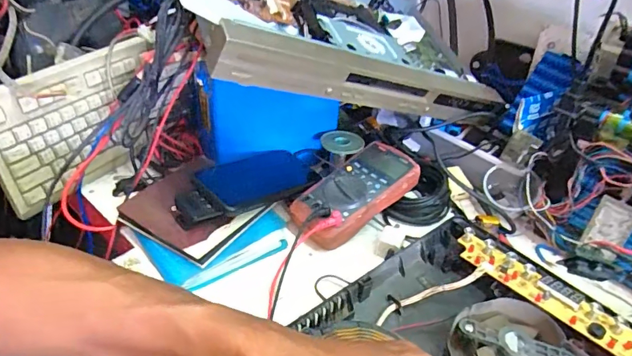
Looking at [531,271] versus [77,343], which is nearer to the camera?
[77,343]

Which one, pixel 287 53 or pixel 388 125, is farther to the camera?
pixel 388 125

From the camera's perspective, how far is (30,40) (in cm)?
62.7

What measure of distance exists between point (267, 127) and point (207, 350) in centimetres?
42.8

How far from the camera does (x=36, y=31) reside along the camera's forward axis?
2.064 feet

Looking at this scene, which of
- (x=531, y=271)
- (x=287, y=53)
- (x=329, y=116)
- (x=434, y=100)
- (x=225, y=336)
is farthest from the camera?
(x=329, y=116)

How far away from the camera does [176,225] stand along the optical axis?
0.50 m

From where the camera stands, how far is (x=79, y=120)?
55.5cm

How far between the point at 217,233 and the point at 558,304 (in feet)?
1.16

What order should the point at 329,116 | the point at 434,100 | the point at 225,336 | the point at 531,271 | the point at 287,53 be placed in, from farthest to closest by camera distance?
the point at 329,116 > the point at 434,100 > the point at 531,271 > the point at 287,53 > the point at 225,336

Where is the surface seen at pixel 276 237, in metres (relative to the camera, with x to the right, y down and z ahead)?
(-0.047, 0.071, 0.528)

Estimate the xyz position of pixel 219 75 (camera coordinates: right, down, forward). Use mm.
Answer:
(-92, -98, 419)

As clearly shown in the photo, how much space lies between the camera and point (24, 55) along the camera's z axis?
64.1cm

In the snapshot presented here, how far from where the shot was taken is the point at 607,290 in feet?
1.73

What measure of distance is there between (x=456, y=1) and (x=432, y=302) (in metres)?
0.51

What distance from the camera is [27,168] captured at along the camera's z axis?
1.672 ft

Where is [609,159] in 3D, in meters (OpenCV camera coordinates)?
(0.315, -0.020, 0.479)

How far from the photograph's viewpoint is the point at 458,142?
659 millimetres

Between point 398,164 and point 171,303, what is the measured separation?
14.09 inches

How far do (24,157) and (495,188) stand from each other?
0.60 meters

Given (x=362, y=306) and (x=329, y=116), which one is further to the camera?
(x=329, y=116)

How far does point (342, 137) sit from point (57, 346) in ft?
1.38

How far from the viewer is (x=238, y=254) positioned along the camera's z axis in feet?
1.63
